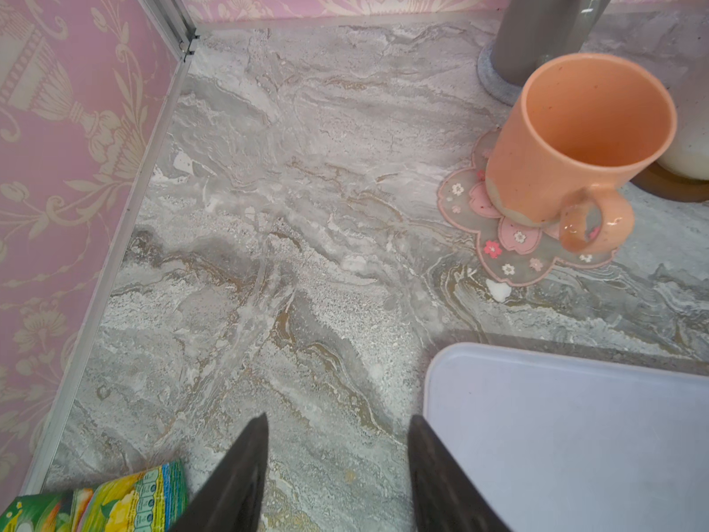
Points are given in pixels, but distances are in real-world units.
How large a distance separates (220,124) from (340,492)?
0.376 meters

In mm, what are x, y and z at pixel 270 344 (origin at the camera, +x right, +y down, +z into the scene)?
(-78, 66, 269)

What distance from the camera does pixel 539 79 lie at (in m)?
0.218

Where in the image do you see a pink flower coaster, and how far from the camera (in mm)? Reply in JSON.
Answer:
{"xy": [509, 248], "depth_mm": 278}

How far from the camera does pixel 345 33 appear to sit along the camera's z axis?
37.7cm

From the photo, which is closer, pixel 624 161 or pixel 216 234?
pixel 624 161

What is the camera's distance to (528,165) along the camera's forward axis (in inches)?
8.49

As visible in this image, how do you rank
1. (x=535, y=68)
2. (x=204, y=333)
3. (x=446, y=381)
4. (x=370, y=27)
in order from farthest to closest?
(x=370, y=27) → (x=535, y=68) → (x=204, y=333) → (x=446, y=381)

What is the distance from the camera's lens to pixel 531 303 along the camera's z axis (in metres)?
0.264

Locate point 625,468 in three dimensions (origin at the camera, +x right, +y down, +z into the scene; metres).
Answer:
(0.190, 0.133, 0.224)

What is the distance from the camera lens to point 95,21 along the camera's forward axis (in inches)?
12.66

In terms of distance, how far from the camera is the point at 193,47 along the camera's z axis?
1.356ft

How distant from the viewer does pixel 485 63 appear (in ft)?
1.105

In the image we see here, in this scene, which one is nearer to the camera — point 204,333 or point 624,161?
point 624,161

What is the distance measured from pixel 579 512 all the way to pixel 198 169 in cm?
44.1

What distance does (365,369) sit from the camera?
0.258 meters

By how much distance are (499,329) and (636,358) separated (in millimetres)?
100

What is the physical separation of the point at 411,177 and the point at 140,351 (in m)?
0.311
